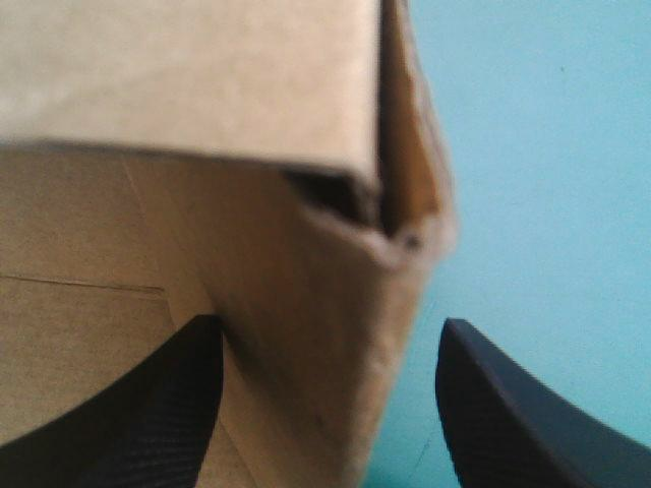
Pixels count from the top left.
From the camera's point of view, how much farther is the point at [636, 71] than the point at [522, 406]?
about 14 cm
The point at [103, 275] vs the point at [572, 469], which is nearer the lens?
the point at [572, 469]
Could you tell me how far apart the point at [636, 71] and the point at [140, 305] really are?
about 25 cm
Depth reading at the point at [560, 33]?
about 23 cm
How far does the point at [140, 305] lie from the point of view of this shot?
about 23 cm
